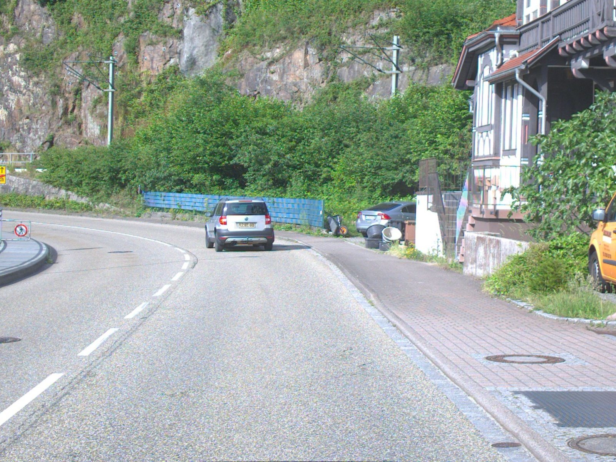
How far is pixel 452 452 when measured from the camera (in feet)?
27.7

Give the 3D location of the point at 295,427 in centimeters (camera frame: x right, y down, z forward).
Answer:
(-9, 140, 949)

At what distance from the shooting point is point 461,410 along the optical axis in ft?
33.5

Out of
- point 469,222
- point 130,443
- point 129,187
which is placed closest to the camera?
point 130,443

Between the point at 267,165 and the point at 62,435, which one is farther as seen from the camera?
the point at 267,165

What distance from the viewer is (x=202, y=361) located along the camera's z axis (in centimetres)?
1346

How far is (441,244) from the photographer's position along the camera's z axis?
118ft

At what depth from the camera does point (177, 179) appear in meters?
68.6

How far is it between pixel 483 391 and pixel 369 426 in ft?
5.77

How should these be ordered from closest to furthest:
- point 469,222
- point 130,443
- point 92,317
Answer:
point 130,443 → point 92,317 → point 469,222

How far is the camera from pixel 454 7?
74.3 meters

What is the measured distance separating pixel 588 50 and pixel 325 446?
19.0 meters

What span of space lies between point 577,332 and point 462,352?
9.41ft

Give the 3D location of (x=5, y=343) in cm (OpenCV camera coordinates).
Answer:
(-352, 130, 1532)

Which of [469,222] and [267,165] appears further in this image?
[267,165]

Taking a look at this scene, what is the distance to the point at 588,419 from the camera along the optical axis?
32.0ft

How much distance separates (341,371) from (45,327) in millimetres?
5789

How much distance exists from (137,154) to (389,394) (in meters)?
63.3

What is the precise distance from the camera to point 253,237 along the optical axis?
39386 millimetres

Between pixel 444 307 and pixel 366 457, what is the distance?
11562mm

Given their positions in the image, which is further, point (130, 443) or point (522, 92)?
point (522, 92)

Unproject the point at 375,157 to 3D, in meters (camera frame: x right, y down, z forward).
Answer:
(3.06, -3.28, 59.34)

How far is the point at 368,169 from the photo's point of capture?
196ft
